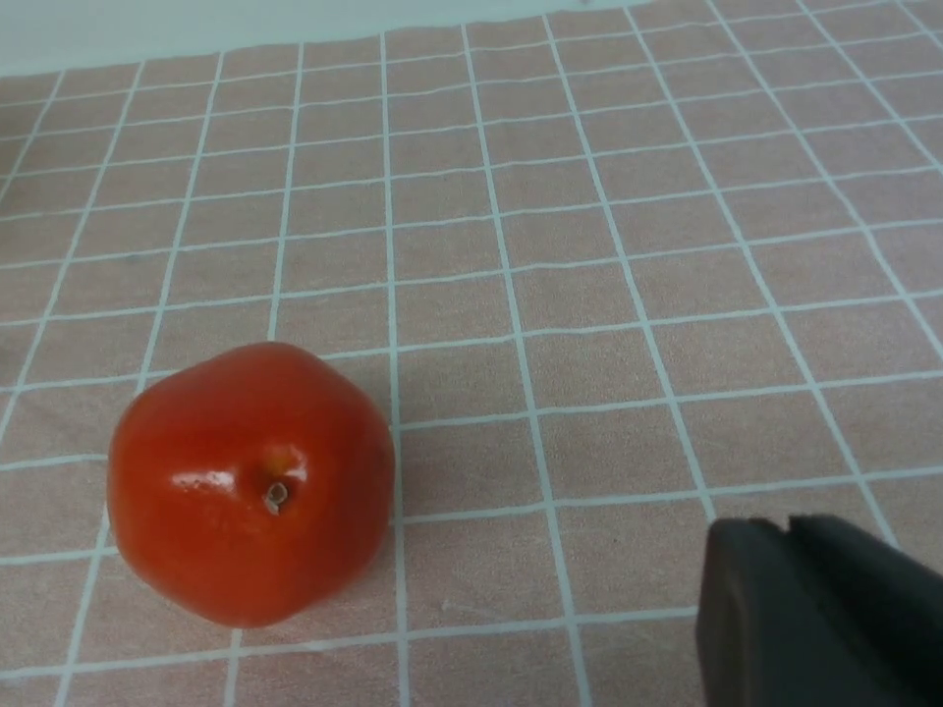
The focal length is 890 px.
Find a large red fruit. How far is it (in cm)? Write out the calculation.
Location: (251, 448)
Edge pixels: (119, 550), (384, 420)
Size in the image = sqrt((384 - 119)**2 + (550 - 420)**2) = 295 px
True size ~ 7.8 cm
Depth = focal length * true size / size in the image = 890 * 7.8 / 295 = 23.5 cm
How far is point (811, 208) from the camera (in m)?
0.38
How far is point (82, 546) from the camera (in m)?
0.29
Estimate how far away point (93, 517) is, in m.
0.30
